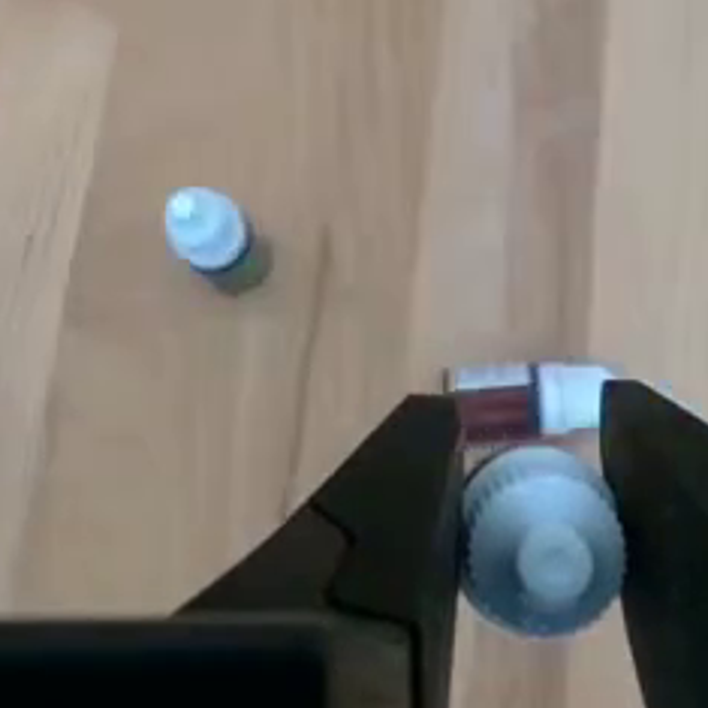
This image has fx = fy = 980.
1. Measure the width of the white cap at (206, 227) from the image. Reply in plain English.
1.8 centimeters, roughly.
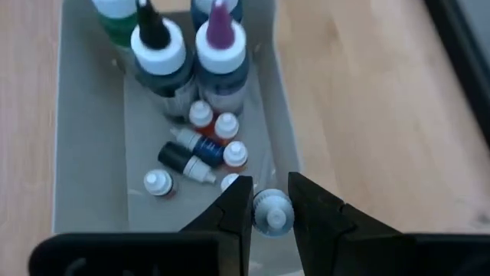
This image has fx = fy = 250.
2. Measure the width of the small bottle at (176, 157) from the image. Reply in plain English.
1.6 centimeters, roughly.
